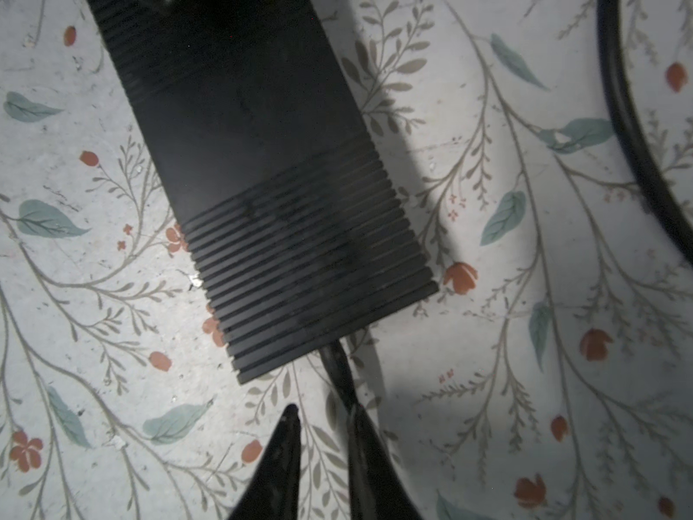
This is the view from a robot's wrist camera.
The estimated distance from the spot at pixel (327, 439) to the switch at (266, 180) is 0.09 metres.
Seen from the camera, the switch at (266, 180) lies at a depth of 0.09 metres.
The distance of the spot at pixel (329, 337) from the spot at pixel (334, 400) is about 0.04 metres.
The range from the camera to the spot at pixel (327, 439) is 0.11 metres.
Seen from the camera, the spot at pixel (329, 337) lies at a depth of 0.09 metres.
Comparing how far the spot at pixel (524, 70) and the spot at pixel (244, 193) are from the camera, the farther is the spot at pixel (524, 70).
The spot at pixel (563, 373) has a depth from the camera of 0.12 metres.
